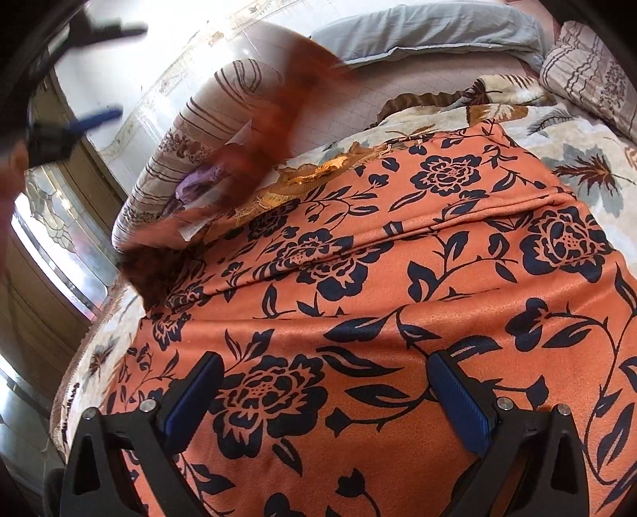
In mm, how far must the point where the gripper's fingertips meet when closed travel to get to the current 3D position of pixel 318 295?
43

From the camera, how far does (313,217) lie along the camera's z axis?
0.233m

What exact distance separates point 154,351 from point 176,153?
17.96 inches

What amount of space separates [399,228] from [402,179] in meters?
0.085

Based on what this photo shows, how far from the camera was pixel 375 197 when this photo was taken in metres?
0.209

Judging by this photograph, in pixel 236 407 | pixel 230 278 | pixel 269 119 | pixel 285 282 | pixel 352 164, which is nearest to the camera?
pixel 236 407

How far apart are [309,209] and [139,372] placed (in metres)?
0.247

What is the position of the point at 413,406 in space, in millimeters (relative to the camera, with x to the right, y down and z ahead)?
(36, 50, 82)

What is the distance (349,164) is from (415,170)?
110 millimetres

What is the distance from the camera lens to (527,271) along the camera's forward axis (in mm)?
99

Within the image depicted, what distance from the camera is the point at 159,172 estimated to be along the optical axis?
1.495ft

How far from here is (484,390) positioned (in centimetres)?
6.5

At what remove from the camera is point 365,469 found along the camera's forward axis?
7.1cm

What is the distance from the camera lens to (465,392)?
0.066 metres

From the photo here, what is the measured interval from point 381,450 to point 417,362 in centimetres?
4.1

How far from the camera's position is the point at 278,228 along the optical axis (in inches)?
9.81

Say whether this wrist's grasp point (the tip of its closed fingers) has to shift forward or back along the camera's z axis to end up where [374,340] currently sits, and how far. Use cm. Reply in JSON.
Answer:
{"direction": "back", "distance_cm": 2.0}

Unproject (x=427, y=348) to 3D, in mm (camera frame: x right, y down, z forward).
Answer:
(46, 30, 98)

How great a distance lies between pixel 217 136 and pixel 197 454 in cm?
56.3

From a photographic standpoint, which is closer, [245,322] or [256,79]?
[245,322]

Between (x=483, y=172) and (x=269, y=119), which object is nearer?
(x=483, y=172)

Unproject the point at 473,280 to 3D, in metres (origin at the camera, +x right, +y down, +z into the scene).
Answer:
(0.083, 0.001, 0.117)

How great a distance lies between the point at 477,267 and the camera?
122mm

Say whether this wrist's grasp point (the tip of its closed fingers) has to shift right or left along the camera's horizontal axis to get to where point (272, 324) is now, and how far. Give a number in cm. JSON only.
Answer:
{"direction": "left", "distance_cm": 3.0}

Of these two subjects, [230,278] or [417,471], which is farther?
[230,278]

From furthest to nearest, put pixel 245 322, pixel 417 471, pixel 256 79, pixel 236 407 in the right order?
1. pixel 256 79
2. pixel 245 322
3. pixel 236 407
4. pixel 417 471

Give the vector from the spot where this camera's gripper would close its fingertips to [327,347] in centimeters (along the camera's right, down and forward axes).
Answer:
(0.1, -0.2, -0.8)
